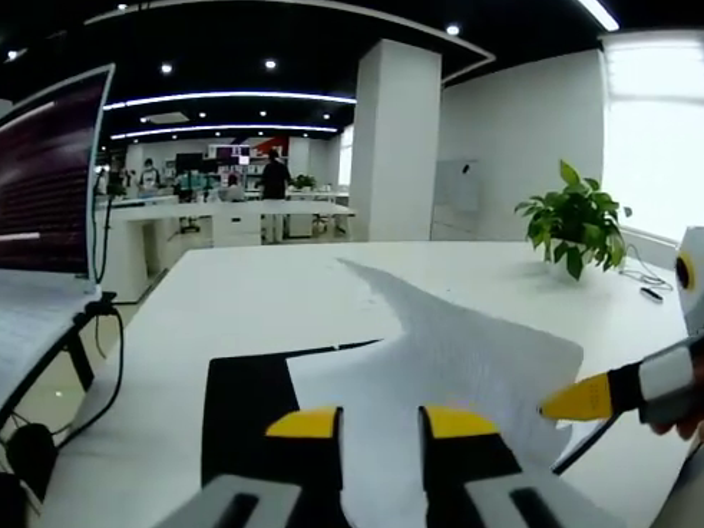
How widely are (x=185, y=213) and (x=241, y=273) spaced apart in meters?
1.900

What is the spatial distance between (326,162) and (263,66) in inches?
121.17

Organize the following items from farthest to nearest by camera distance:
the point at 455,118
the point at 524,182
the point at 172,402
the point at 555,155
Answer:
the point at 455,118, the point at 524,182, the point at 555,155, the point at 172,402

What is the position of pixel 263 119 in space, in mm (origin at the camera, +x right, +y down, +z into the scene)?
(-2044, -3203, 6025)

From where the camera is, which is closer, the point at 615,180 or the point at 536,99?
the point at 615,180

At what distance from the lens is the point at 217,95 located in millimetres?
4102

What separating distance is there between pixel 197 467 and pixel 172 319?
1.134 feet

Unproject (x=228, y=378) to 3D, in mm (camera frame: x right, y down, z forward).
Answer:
(-161, 144, 345)

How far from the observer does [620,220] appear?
1722 millimetres

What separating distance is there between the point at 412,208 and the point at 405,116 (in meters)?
0.972

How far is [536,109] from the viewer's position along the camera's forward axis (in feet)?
7.767

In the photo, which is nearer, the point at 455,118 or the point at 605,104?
the point at 605,104

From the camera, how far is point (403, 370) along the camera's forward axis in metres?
0.368

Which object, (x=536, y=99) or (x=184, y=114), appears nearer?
(x=536, y=99)

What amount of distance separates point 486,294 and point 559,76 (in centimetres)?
289.6

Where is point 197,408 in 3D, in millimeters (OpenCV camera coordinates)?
(-180, 161, 283)

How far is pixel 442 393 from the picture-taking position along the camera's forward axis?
1.044ft

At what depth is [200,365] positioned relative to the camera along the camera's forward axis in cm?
36.3

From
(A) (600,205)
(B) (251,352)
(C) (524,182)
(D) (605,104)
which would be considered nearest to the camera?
(B) (251,352)

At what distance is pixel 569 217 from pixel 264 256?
0.984m

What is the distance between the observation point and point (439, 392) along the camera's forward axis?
0.322m

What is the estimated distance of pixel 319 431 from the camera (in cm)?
8.3

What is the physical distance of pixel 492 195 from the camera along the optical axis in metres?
3.059
